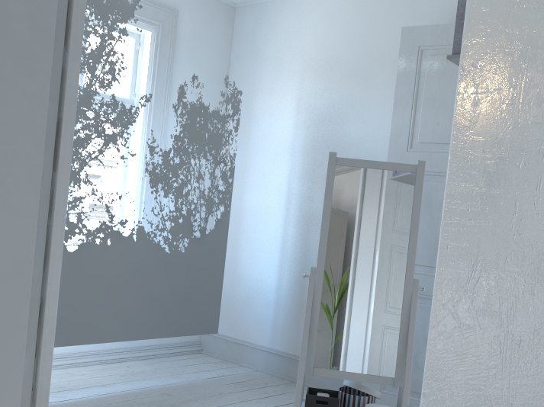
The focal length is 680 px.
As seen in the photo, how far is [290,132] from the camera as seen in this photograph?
4.91 meters

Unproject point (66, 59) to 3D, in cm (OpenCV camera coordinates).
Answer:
(-53, -37, 177)

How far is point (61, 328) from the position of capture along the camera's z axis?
3801 millimetres

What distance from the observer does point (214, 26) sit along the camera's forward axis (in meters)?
5.23

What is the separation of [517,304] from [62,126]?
1420 millimetres

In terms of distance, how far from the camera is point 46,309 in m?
1.75

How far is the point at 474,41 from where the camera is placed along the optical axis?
25.3 inches

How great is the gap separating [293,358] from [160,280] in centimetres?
111

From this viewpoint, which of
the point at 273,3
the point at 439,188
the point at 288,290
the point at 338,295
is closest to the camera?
the point at 338,295

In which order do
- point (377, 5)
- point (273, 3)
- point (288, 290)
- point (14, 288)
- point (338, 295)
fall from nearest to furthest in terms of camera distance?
point (14, 288) < point (338, 295) < point (377, 5) < point (288, 290) < point (273, 3)

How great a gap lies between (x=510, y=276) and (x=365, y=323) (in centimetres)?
284

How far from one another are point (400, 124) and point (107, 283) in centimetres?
199

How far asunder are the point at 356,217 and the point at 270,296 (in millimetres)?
1638

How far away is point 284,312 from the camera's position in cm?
479

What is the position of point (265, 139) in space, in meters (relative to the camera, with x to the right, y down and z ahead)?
(-0.05, -0.48, 5.06)

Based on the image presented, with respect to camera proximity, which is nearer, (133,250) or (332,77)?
(133,250)

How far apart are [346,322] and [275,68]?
2342 millimetres

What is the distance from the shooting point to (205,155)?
454 centimetres

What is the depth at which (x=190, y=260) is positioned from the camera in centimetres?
449

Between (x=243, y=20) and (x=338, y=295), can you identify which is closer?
(x=338, y=295)

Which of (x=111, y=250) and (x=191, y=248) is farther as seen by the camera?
(x=191, y=248)

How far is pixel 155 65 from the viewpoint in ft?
15.8

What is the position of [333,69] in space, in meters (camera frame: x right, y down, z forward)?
(0.42, -0.91, 4.69)
